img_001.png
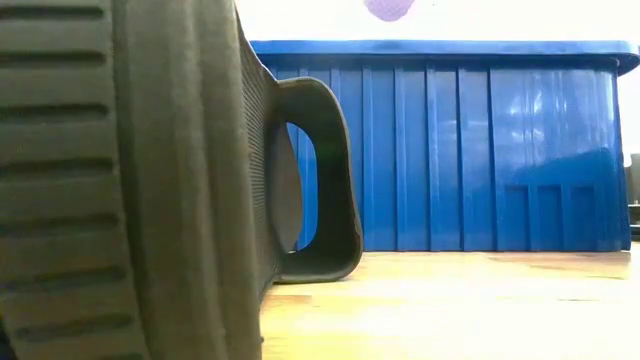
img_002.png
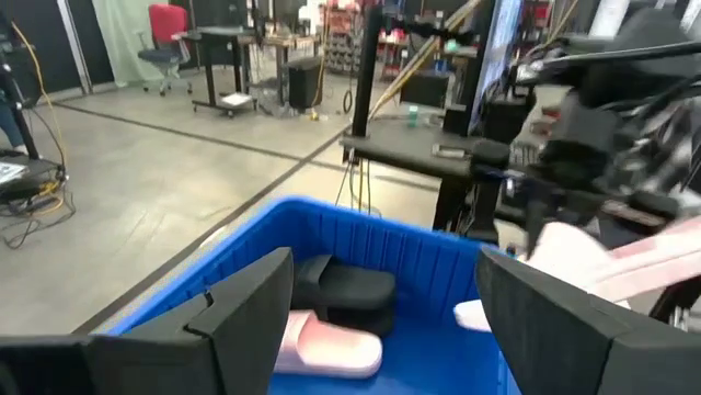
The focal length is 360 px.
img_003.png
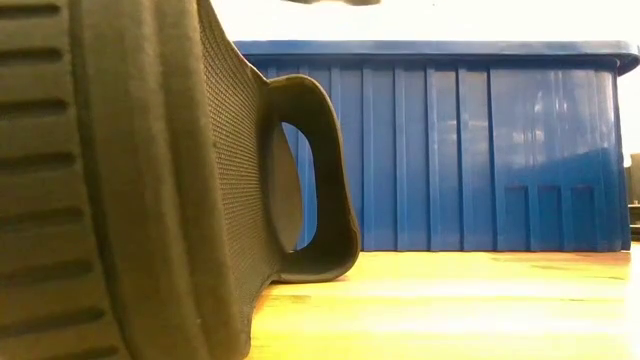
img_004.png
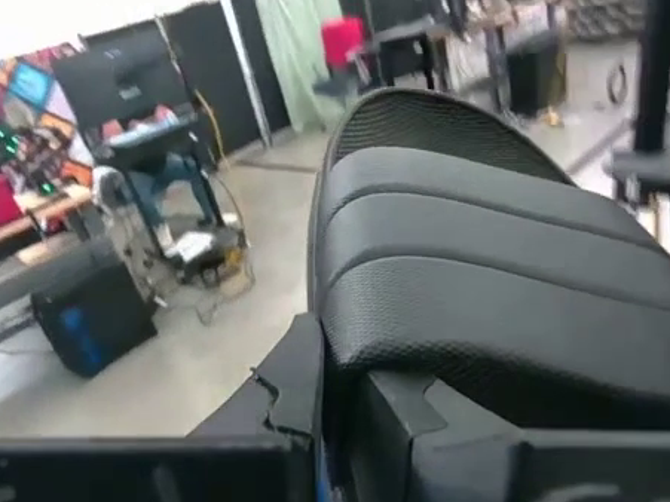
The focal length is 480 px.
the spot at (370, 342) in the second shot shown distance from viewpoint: 59.4 cm
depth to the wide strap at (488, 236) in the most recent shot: 12.2 cm
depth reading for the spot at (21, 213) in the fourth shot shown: 229.4 cm
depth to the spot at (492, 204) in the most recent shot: 13.8 cm
